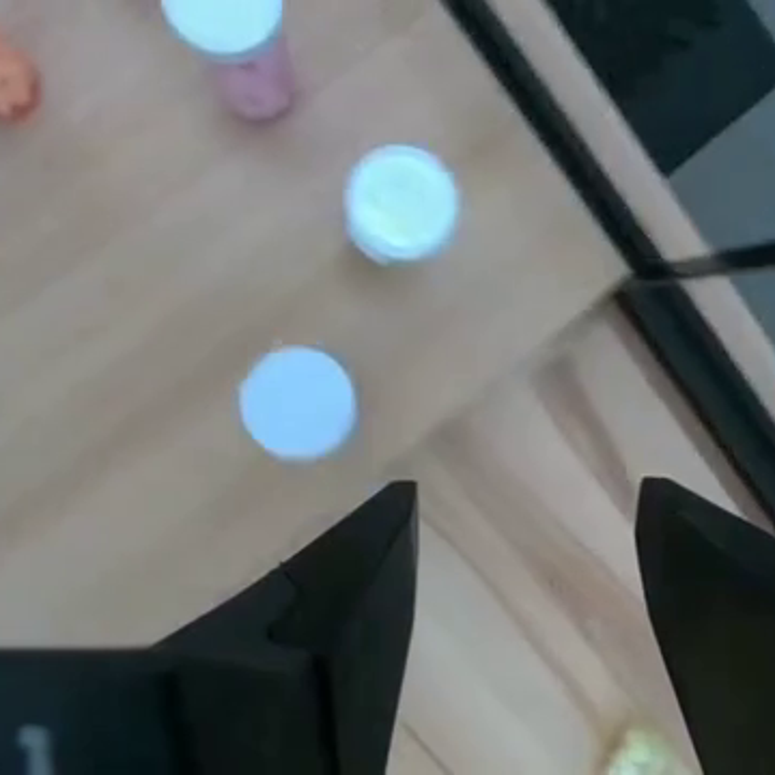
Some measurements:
If you trim the photo inward from its right edge, which gets cut off first, the pink bottle seen at x=242, y=57 or the white cap seen at x=403, y=190? Answer: The white cap
If the pink bottle seen at x=242, y=57 slides left in the image, does the sideways gap between it and the white cap seen at x=403, y=190 get smaller? Answer: No
If this picture were rotated 90 degrees counterclockwise, which of the pink bottle seen at x=242, y=57 or the white cap seen at x=403, y=190 would be further left? Answer: The pink bottle
Suppose a haze effect is added that grows stronger toward the bottom of the picture; which of the white cap seen at x=403, y=190 or the pink bottle seen at x=242, y=57 looks hazier? Answer: The white cap
